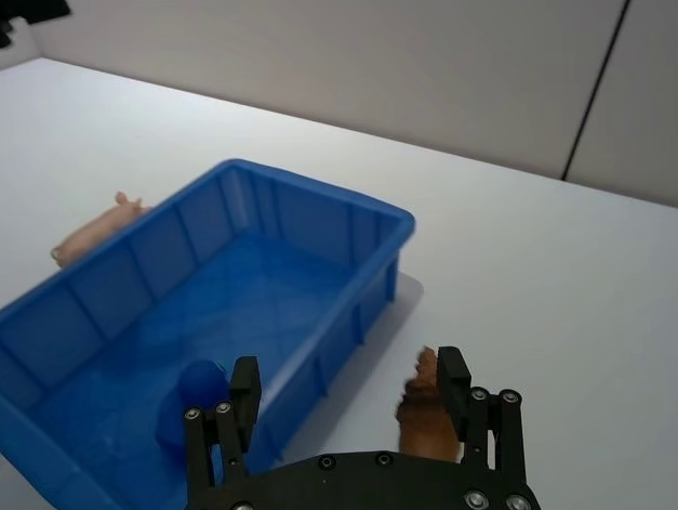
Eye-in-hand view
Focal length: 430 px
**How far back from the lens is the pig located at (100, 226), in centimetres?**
34.4

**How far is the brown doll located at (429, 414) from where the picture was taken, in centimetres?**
20.3

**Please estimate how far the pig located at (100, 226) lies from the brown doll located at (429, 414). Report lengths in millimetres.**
294

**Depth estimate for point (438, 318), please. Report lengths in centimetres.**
32.3

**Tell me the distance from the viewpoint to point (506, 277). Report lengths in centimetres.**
35.0

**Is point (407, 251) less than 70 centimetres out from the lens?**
yes

